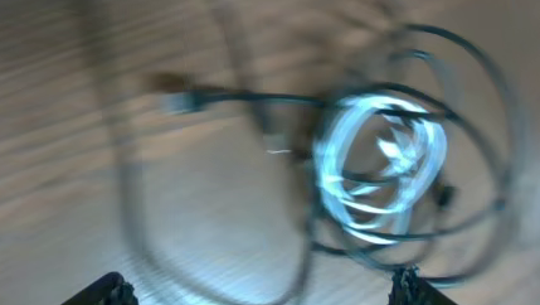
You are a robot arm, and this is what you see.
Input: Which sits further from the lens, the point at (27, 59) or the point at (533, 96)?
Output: The point at (533, 96).
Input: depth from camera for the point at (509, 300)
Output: Around 35.9 cm.
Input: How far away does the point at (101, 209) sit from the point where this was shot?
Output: Around 25.8 cm.
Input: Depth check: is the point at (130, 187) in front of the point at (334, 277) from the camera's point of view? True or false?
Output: True.
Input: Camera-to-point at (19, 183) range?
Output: Around 24.4 cm.
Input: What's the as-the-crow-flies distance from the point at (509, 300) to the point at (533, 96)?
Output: Around 18.9 cm.
